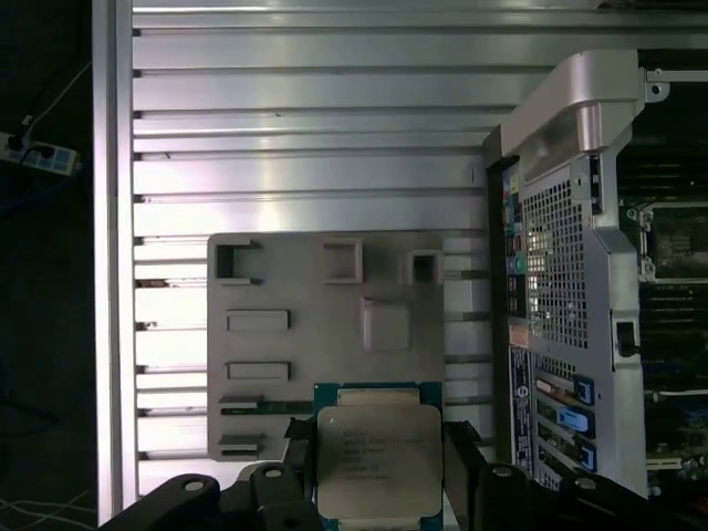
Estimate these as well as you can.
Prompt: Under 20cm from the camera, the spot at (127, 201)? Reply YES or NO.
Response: NO

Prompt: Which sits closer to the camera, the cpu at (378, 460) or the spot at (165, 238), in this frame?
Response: cpu at (378, 460)

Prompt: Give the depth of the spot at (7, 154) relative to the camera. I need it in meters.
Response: 1.18

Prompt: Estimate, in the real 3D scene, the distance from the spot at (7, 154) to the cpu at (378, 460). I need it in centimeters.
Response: 146

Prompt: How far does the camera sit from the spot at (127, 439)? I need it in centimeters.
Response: 40

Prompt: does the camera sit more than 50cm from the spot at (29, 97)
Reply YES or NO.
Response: YES

